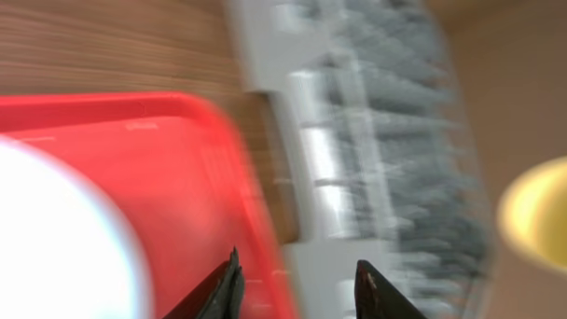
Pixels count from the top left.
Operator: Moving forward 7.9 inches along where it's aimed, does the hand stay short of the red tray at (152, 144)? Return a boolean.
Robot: False
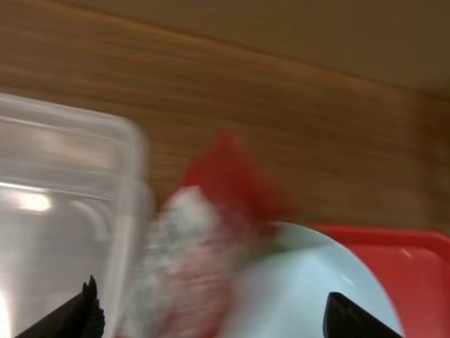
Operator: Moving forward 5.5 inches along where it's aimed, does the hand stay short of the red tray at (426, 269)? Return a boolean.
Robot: True
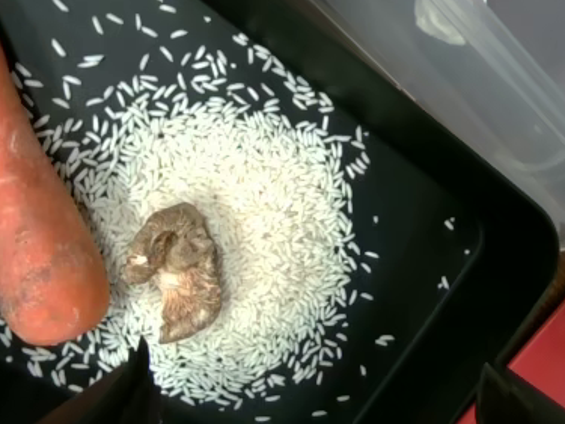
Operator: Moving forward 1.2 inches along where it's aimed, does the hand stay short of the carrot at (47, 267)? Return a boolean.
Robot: True
